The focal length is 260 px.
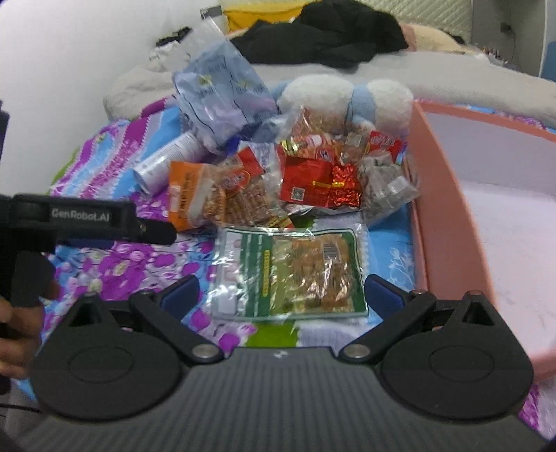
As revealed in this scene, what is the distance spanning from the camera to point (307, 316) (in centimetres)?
22.5

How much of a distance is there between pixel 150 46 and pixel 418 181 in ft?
6.40

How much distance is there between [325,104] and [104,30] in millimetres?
1477

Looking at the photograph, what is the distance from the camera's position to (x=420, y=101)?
0.889 feet

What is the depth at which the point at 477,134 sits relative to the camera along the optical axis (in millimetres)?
270

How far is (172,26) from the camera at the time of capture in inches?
61.16

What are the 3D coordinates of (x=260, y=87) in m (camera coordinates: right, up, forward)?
(-0.040, 0.236, 0.436)

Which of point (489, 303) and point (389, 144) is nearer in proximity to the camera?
point (489, 303)

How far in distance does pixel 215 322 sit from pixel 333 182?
205 mm

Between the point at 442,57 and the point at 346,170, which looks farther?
the point at 442,57

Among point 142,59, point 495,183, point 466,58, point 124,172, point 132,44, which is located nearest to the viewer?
point 495,183

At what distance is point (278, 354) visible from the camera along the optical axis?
0.06 m

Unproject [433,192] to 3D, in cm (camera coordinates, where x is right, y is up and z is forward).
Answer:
(14.0, 2.1, 20.8)

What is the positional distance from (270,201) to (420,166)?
183mm

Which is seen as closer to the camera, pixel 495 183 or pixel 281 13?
pixel 495 183

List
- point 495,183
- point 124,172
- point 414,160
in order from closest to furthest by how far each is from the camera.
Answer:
point 414,160, point 495,183, point 124,172

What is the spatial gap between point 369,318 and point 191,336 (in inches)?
7.83

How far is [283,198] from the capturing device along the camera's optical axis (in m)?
0.32

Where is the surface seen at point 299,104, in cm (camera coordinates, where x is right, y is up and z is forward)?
(2.7, 17.2, 37.6)

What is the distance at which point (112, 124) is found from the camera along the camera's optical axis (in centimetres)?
61.1

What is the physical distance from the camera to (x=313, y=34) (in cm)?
61.5

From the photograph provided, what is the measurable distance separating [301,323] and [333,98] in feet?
1.05

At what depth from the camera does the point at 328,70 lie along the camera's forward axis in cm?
59.2
